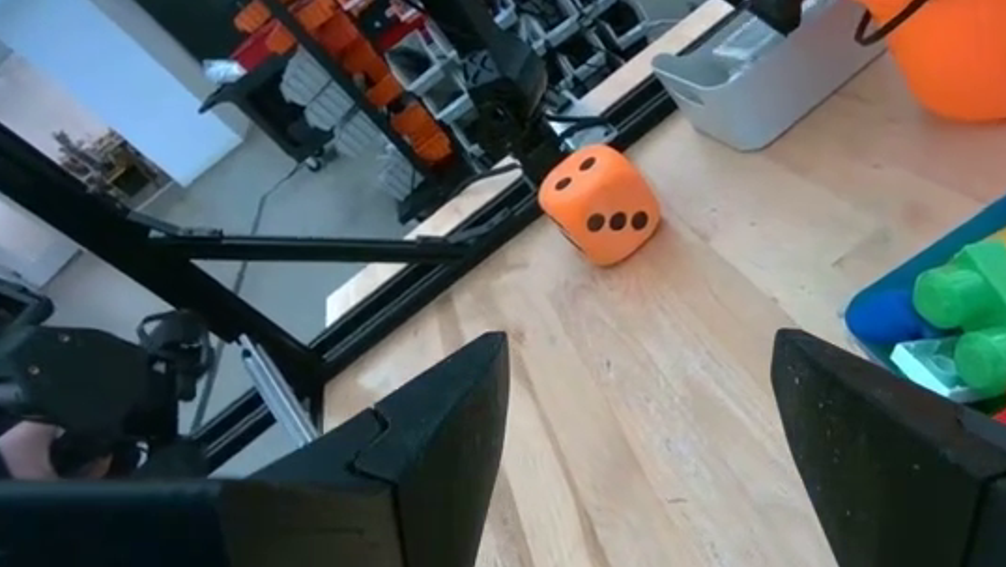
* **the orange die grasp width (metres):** 0.104
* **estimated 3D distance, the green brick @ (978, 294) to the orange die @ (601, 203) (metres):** 0.305
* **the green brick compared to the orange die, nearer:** green brick
